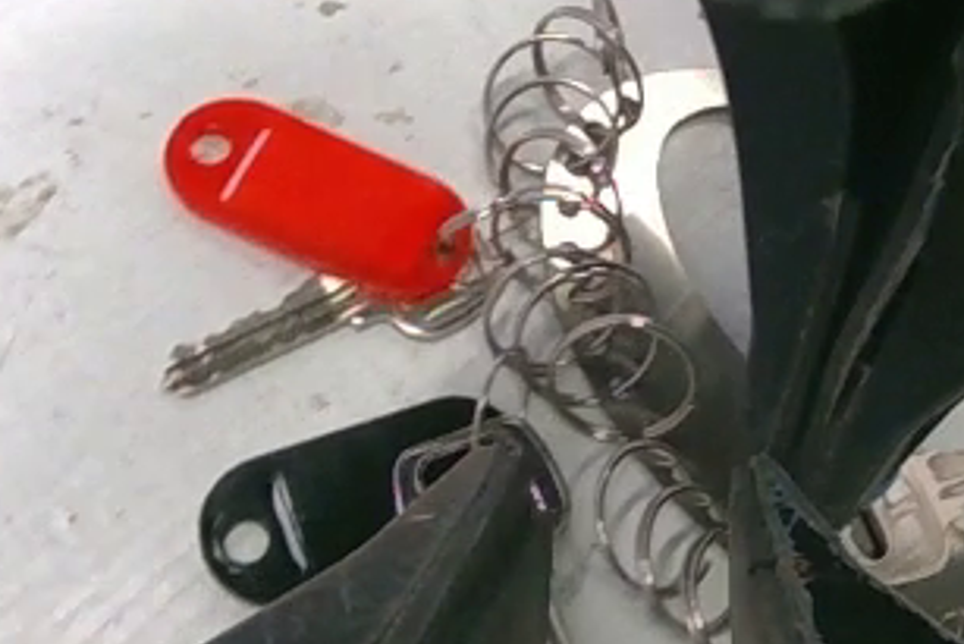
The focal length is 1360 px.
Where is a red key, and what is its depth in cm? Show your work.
Location: (268, 177)
Edges: (173, 131), (461, 264)
Size in the image = √((461 − 173)² + (264 − 131)²) = 317 px
True size ≈ 4.8 cm
Depth = focal length × true size / size in the image = 1360 × 4.8 / 317 = 20.6 cm
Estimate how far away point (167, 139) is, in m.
0.21
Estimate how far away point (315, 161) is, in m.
0.21
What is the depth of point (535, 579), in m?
0.14
